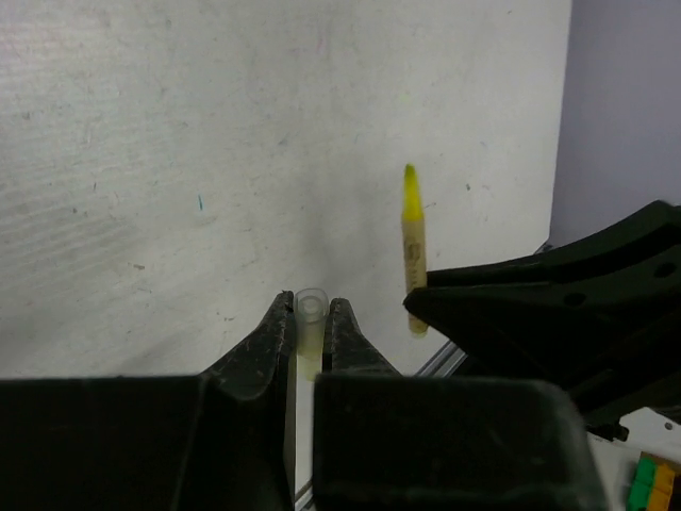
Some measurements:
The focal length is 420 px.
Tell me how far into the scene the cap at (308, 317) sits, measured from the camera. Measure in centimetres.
13
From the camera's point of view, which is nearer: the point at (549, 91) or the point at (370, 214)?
point at (370, 214)
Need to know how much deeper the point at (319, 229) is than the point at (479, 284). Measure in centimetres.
4
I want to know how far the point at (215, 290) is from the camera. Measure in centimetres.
21
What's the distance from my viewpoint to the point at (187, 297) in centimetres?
20
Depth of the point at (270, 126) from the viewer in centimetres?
21
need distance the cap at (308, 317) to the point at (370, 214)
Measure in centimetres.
17
